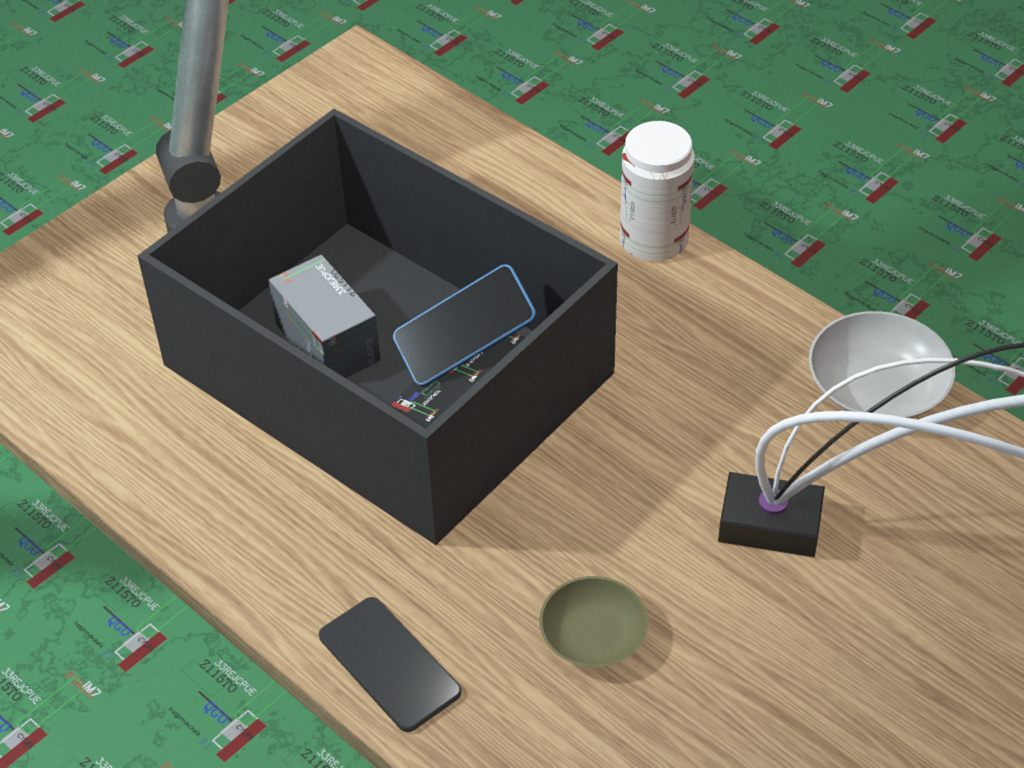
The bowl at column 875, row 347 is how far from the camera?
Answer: 2.02 m.
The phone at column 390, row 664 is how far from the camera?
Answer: 1.76 m.
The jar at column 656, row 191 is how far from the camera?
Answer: 2.04 m.
